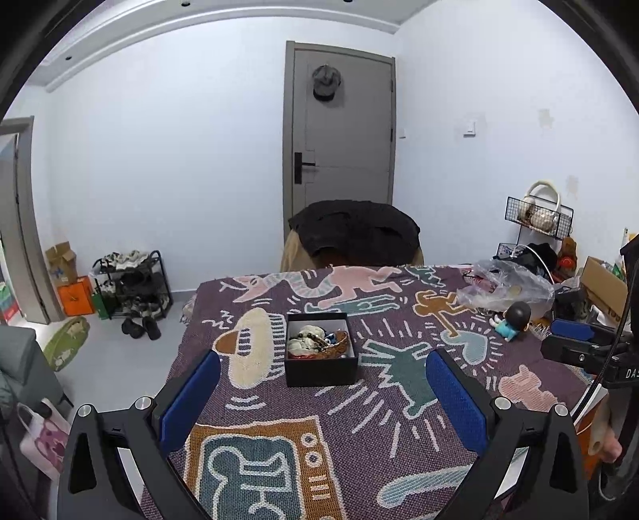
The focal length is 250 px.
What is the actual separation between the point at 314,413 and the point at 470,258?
121.2cm

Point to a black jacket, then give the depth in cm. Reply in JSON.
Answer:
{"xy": [354, 232], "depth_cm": 87.3}

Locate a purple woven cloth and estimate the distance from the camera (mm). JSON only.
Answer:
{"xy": [360, 432], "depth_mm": 277}

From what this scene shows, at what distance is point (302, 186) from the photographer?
1.738 m

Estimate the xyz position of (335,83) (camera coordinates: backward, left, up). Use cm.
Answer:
(-133.2, -9.5, 136.5)

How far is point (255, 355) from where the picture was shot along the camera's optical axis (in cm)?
40.7

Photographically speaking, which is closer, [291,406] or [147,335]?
[291,406]

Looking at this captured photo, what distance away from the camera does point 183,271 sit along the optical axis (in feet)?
5.861

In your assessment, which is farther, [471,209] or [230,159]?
[230,159]

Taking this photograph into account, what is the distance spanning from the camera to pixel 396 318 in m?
0.518

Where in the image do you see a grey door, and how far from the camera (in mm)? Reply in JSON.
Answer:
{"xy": [340, 136], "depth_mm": 1624}

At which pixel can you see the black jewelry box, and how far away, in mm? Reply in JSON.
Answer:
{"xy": [320, 354], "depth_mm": 359}

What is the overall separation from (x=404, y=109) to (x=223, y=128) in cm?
135.4

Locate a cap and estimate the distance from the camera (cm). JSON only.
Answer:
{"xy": [326, 83], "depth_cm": 130.9}

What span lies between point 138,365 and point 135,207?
117.4 cm

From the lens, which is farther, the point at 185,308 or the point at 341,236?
the point at 341,236

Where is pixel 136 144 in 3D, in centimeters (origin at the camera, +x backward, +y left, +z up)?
(-124.5, 138.6, 100.1)

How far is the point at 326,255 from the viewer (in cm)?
85.1

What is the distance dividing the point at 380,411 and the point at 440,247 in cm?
134.2

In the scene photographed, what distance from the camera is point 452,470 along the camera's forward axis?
0.668ft

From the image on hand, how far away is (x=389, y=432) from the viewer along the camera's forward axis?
0.900ft

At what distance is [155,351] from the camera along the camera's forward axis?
1.334 meters
